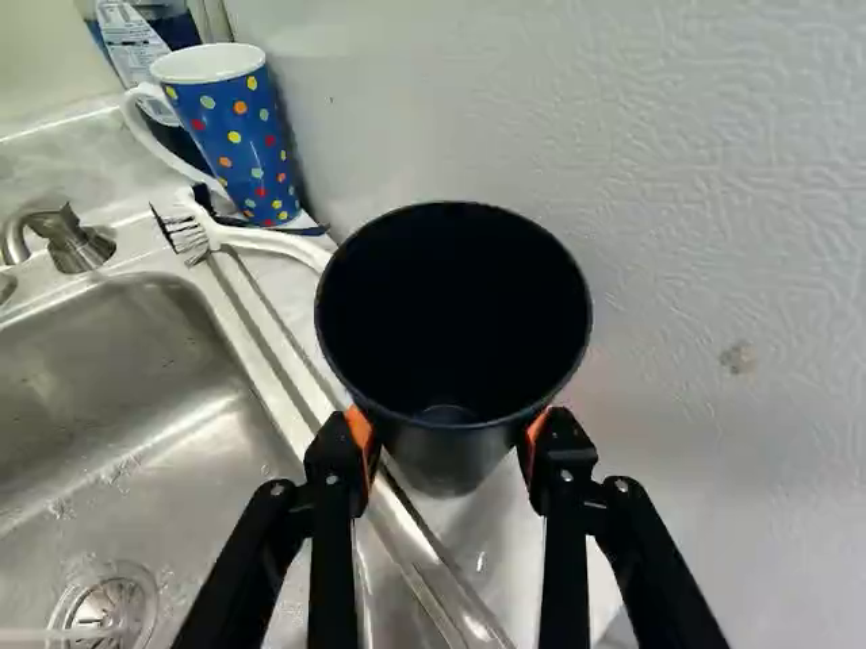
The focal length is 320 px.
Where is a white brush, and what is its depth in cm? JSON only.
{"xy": [187, 226], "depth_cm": 29.1}
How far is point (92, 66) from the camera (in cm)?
30.0
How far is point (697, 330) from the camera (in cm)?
10.8
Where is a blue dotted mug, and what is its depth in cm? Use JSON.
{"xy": [214, 84], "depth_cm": 23.9}
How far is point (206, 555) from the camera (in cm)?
35.8
